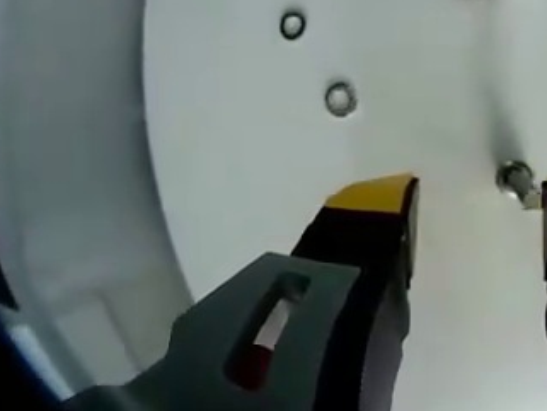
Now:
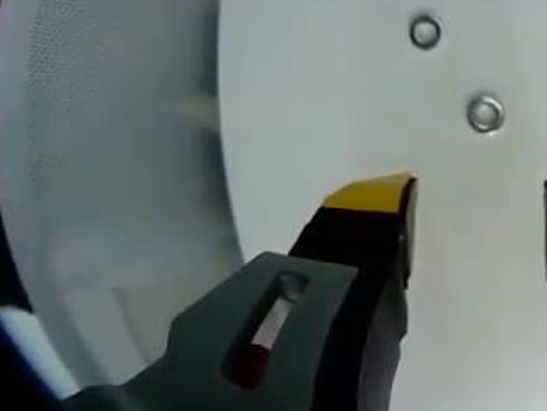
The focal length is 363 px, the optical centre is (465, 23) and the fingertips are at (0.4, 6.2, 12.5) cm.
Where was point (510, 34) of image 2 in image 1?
[364, 23]
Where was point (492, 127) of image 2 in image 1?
[346, 111]
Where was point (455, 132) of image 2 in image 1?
[316, 116]
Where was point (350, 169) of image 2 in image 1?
[249, 163]
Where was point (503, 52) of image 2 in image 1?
[357, 40]
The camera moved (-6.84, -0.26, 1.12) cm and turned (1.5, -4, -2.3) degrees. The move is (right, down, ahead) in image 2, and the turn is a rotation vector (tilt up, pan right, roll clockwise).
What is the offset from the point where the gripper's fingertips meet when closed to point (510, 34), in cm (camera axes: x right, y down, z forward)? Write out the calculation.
In image 1: (364, 23)
Lens distortion: small
Corrected for the turn = (364, 23) rotated by (-1.5, 4, 2.3) degrees = (391, 29)
Parallax in x = 391 - 510 = -119 px
Pixels from centre = 391 - 465 = -74 px
Depth = (focal length * move right - pixels from centre * move ahead) / parallax = (363 * (-6.84) - (-74) * 1.12) / (-119) = (-2482.92 - (-82.88)) / (-119) = -2400.04 / (-119) = 20.2 cm
Right of the camera = (x - centre x) * depth / focal length = (510 - 465) * 20.2 / 363 = 2.5 cm
Down from the camera = (y - centre y) * depth / focal length = (34 - 23) * 20.2 / 363 = 0.6 cm
Offset = (right, down, depth) - fingertips = (2.5, 0.6, 20.2) - (0.4, 6.2, 12.5) = (2.1, -5.6, 7.7) cm
Between the fingers? no
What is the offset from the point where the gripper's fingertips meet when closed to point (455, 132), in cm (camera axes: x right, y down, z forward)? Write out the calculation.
In image 1: (316, 116)
Lens distortion: too large to triangulate
Estimated depth: about 18.2 cm
Right of the camera = (x - centre x) * depth / focal length = (455 - 465) * 18.2 / 363 = -0.5 cm
Down from the camera = (y - centre y) * depth / focal length = (132 - 23) * 18.2 / 363 = 5.5 cm
Offset = (right, down, depth) - fingertips = (-0.5, 5.5, 18.2) - (0.4, 6.2, 12.5) = (-0.9, -0.7, 5.7) cm
Between the fingers? no
